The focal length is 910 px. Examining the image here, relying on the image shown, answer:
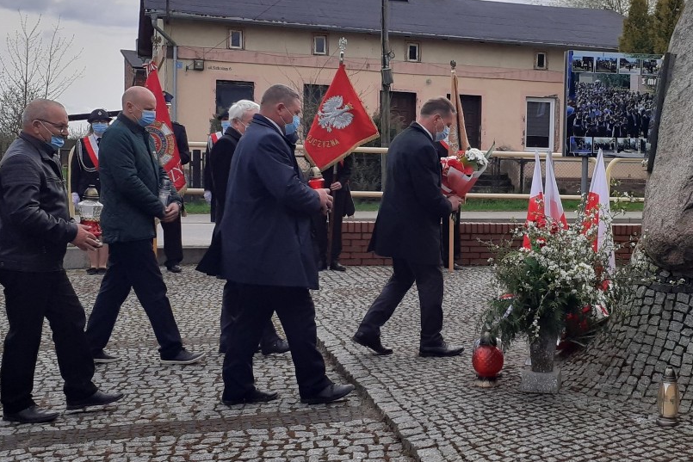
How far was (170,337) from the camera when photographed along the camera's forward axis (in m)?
6.45

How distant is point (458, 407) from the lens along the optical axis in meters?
5.12

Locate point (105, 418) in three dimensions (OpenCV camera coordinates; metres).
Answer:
(-1.41, 1.10, 5.30)

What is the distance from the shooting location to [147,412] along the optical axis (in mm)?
5393

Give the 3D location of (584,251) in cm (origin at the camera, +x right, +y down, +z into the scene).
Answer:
(140, 12, 532)

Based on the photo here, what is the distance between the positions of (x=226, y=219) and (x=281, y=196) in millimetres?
456

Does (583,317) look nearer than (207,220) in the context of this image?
Yes

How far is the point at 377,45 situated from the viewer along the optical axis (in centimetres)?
3078

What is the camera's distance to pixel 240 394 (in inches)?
216

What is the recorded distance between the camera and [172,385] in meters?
5.99

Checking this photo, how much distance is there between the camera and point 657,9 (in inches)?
890

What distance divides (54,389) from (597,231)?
12.0 feet

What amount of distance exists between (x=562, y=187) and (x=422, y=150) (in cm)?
1621

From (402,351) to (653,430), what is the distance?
246cm

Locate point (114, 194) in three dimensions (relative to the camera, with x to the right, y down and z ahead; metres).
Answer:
(-1.62, -0.26, 6.35)

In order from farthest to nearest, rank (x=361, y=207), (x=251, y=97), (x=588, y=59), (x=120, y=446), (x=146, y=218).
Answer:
(x=251, y=97), (x=361, y=207), (x=588, y=59), (x=146, y=218), (x=120, y=446)

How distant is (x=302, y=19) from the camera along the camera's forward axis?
29807 mm

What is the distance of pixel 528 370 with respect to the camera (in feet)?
17.8

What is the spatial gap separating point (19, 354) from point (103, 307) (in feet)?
4.51

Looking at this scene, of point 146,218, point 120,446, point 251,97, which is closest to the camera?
point 120,446

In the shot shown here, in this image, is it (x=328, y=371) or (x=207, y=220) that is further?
(x=207, y=220)

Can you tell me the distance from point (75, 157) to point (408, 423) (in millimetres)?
7257

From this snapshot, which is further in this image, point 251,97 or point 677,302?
point 251,97
